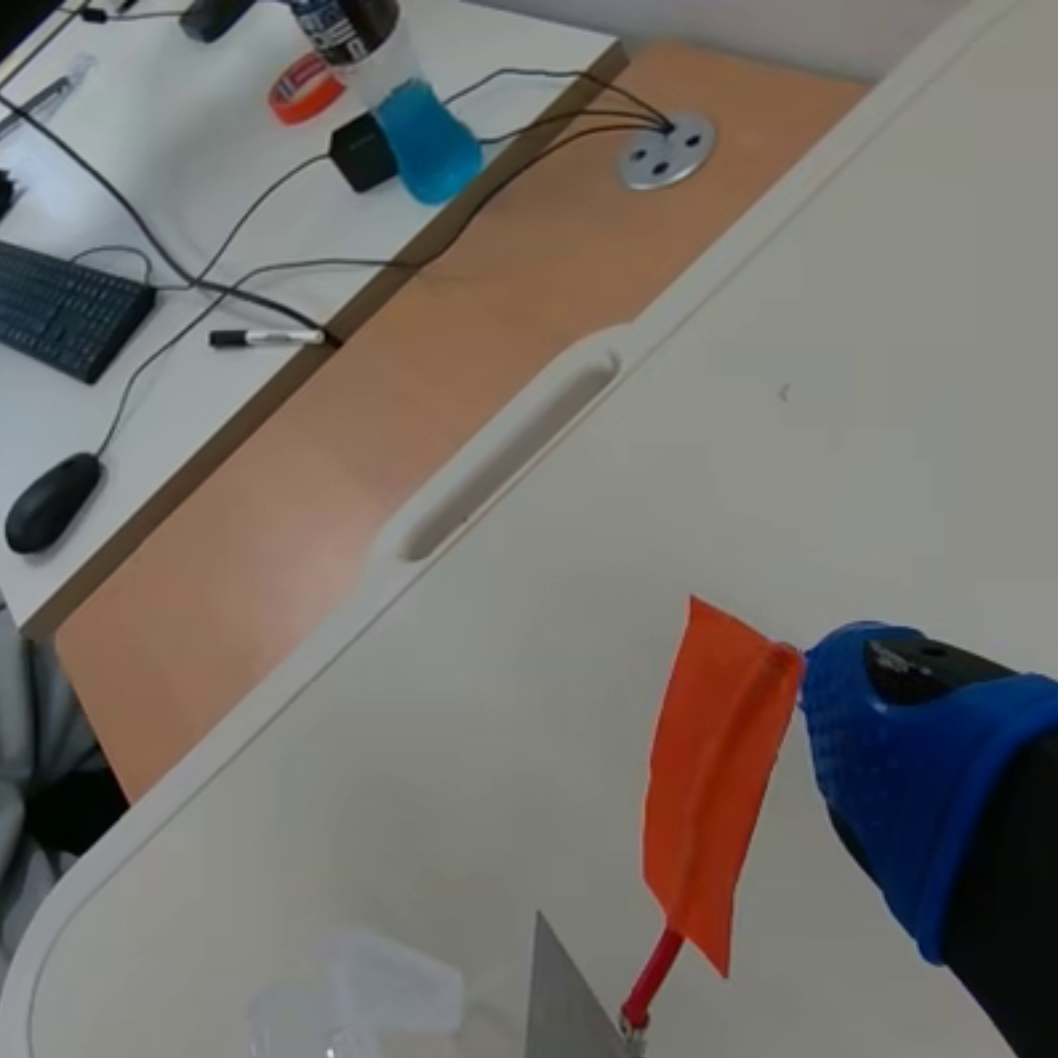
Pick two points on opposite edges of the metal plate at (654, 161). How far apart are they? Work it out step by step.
Actual size ≈ 7.3 cm
Edges: (622, 174), (715, 128)
Size in the image = √((715 - 622)² + (174 - 128)²) = 104 px
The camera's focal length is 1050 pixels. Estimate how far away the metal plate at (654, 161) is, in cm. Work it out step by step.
Distance = focal length × actual size / size in the image = 1050 × 7.3 / 104 = 73.7 cm
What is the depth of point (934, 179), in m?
0.34
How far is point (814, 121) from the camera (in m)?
0.71
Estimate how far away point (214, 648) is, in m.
0.74
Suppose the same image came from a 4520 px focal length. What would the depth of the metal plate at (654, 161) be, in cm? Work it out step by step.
Distance = focal length × actual size / size in the image = 4520 × 7.3 / 104 = 317.3 cm
